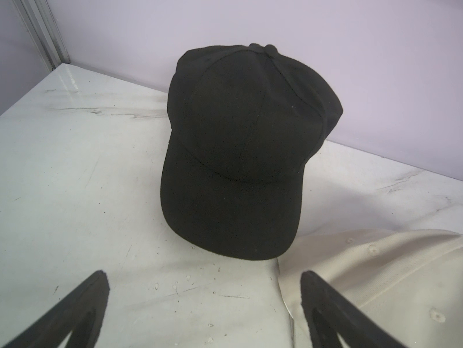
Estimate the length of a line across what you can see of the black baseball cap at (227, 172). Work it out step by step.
Physical size ≈ 22.1 cm
Edge pixels: (199, 247), (275, 47)
Size in the image = sqrt((275 - 199)^2 + (247 - 47)^2) = 214 px
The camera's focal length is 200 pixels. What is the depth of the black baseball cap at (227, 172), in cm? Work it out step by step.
Distance from the camera = focal length * physical size / size in the image = 200 * 22.1 / 214 = 20.7 cm
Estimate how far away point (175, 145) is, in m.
0.249
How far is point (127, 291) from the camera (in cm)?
19.9
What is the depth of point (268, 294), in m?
0.215
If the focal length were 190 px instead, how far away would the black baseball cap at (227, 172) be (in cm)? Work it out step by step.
Distance from the camera = focal length * physical size / size in the image = 190 * 22.1 / 214 = 19.6 cm
